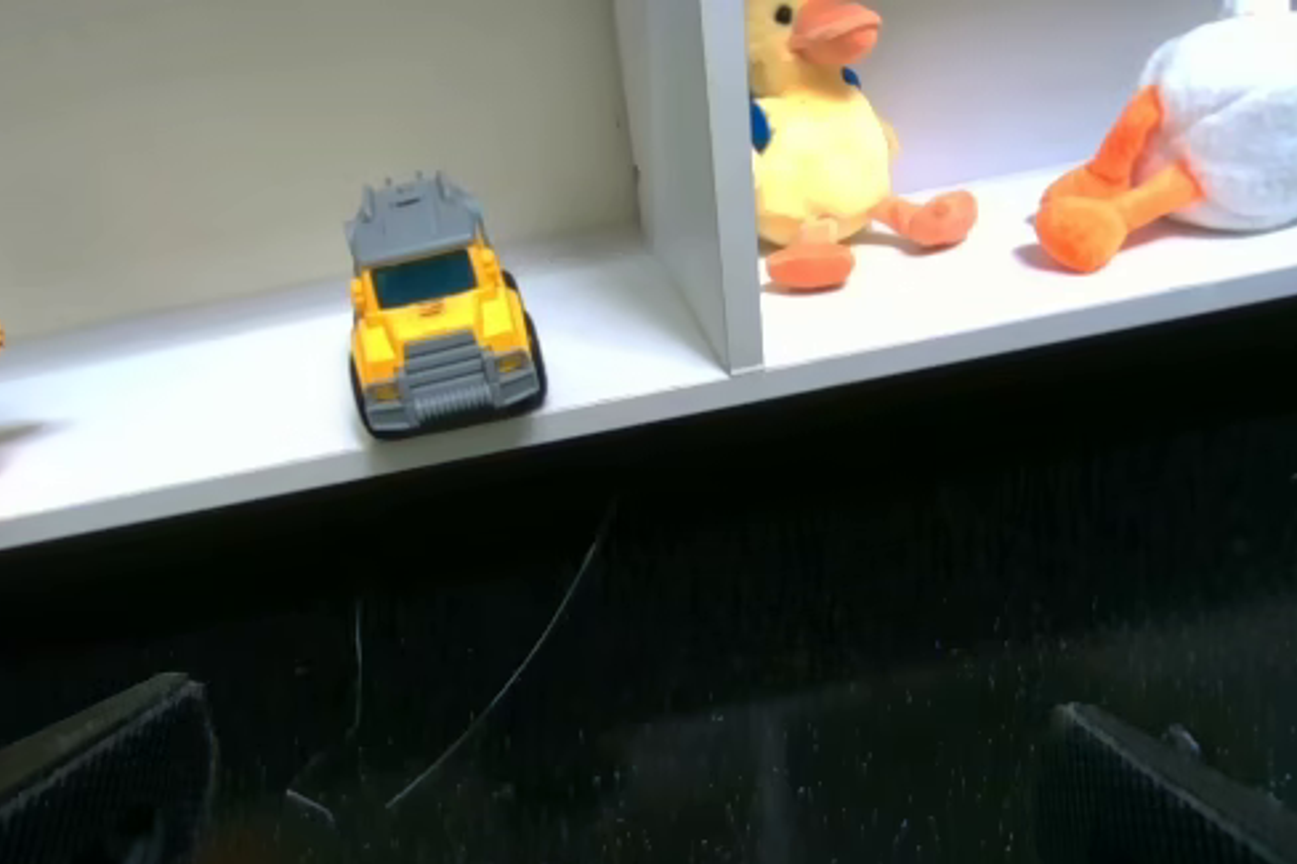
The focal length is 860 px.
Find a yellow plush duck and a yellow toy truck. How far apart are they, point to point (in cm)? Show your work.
Yellow plush duck: pixel (825, 134), depth ≈ 34.1 cm
Yellow toy truck: pixel (442, 315), depth ≈ 27.2 cm
Offset across the image ≈ 16.5 cm
Depth offset = 34.1 - 27.2 = 6.9 cm
Straight-line distance = √(offset across the image² + depth offset²) = √(16.5² + 6.9²) = 17.9 cm
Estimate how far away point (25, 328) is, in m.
0.460
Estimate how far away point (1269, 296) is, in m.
0.299
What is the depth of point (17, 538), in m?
0.301
